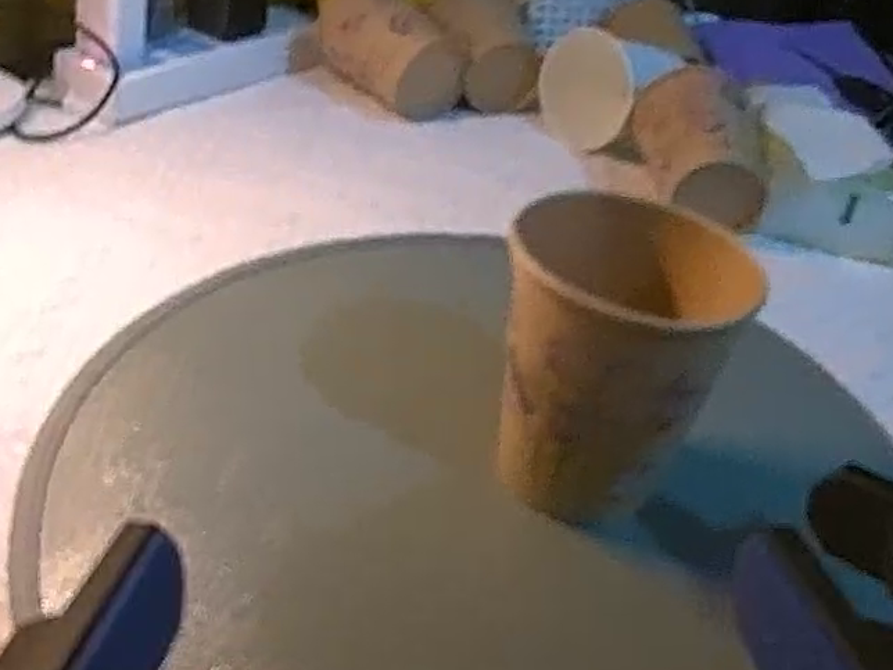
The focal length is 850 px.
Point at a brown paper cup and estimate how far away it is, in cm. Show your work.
Position in the image: (653, 276)
Edge pixels: (506, 487), (670, 208)
Apparent size = √((670 − 506)² + (487 − 208)²) = 324 px
Actual size ≈ 10.1 cm
Distance from the camera = focal length × actual size ÷ apparent size = 850 × 10.1 ÷ 324 = 26.5 cm
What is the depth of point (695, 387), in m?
0.221
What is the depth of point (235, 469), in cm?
25.4
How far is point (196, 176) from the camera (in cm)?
41.0
